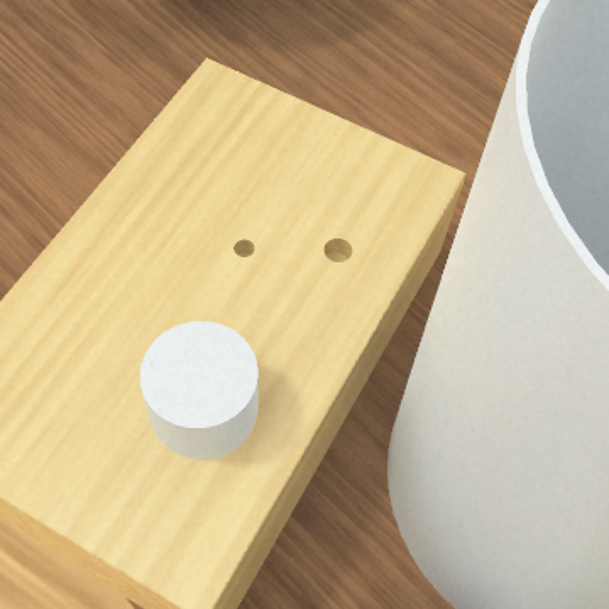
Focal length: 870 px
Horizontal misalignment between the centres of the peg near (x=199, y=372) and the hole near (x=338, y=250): 7.6 cm
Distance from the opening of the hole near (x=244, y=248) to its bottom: 0.9 cm
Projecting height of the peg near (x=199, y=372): 2.7 cm
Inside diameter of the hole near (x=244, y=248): 0.7 cm
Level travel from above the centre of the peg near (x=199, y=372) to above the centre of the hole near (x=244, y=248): 6.2 cm
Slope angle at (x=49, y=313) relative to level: 0°
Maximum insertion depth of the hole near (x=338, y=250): 1.0 cm
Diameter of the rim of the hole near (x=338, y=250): 1.0 cm
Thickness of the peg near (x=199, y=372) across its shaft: 3.5 cm
